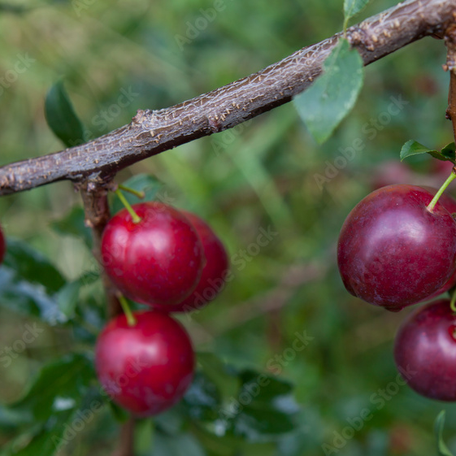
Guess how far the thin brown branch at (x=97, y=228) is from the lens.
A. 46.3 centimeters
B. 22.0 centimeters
B. 22.0 centimeters
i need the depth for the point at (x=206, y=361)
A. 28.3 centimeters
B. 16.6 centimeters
A. 28.3 centimeters
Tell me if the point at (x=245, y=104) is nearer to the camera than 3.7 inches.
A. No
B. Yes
A. No
